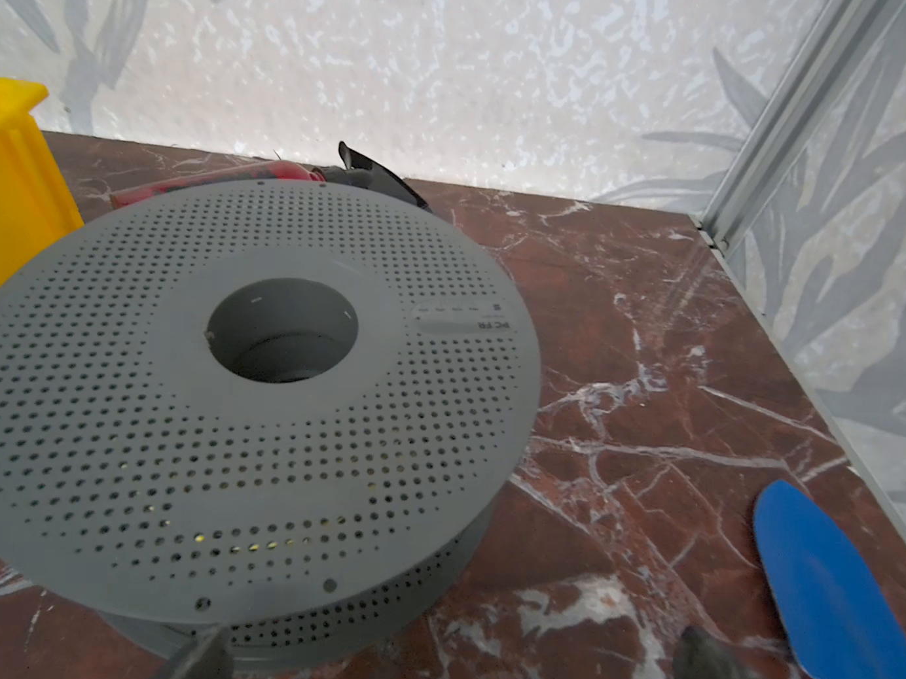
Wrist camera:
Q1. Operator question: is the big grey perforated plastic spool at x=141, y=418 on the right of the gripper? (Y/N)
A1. N.

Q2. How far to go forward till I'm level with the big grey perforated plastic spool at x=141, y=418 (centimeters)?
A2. 6 cm.

